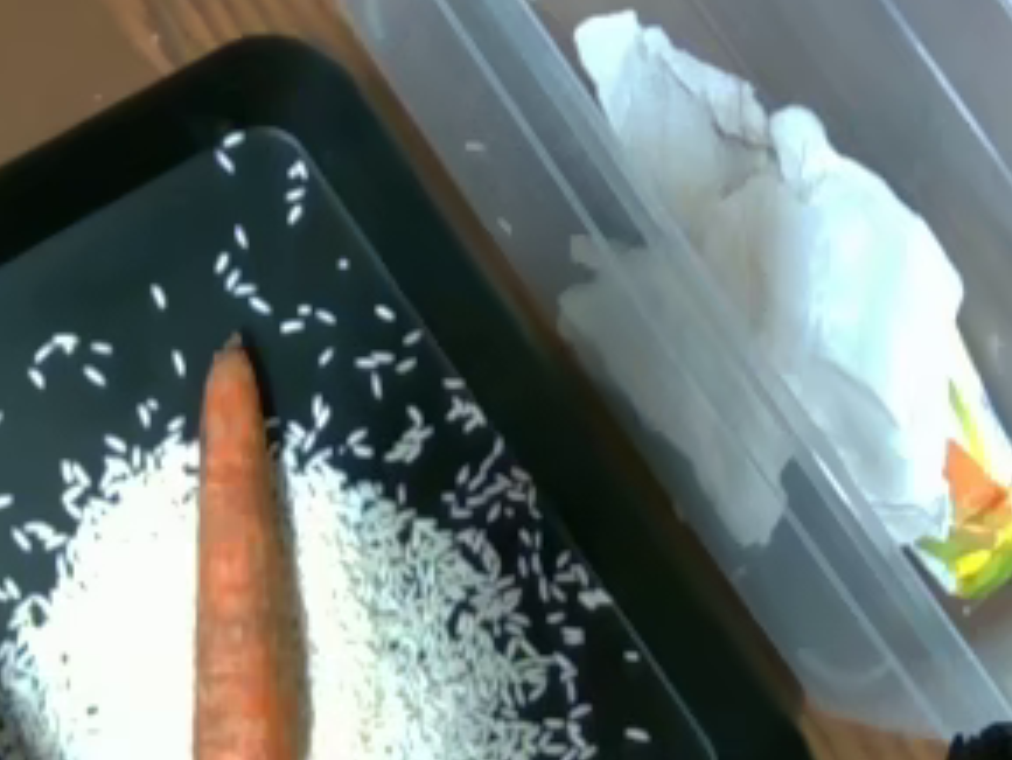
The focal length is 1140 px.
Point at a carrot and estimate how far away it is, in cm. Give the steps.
Location: (250, 649)
Edge pixels: (197, 582), (288, 584)
Size in the image = sqrt((288 - 197)^2 + (584 - 582)^2) = 91 px
Actual size: about 2.4 cm
Depth = focal length * actual size / size in the image = 1140 * 2.4 / 91 = 30.1 cm
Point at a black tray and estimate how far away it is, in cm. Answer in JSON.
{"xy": [33, 260], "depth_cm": 32.4}
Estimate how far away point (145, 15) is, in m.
0.349
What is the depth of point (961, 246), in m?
0.355
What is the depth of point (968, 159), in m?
0.338
